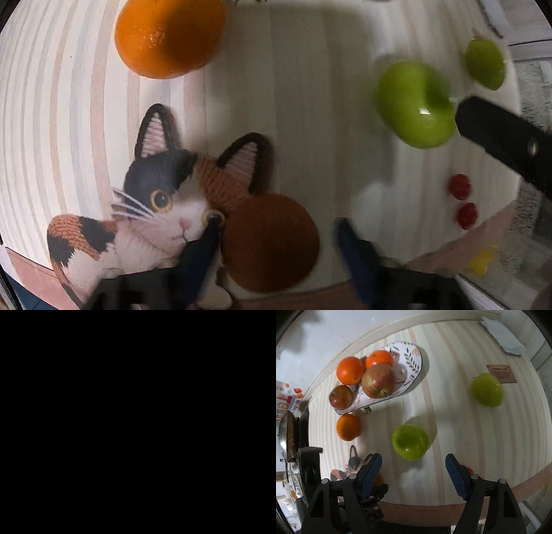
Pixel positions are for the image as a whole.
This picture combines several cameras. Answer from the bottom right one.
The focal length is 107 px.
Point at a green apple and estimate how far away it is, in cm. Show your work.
Position in the image: (410, 441)
Endpoints: (393, 431), (425, 452)
Size in pixels = sqrt((425 - 393)^2 + (452 - 431)^2) = 38 px
True size: about 5.7 cm
Depth = focal length * true size / size in pixels = 107 * 5.7 / 38 = 16.1 cm
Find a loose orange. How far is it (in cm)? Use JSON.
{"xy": [348, 426], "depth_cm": 19.6}
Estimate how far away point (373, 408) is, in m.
0.227
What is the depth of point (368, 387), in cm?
15.4
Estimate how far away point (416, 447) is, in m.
0.145
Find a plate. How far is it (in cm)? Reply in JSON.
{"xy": [414, 361], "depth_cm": 19.1}
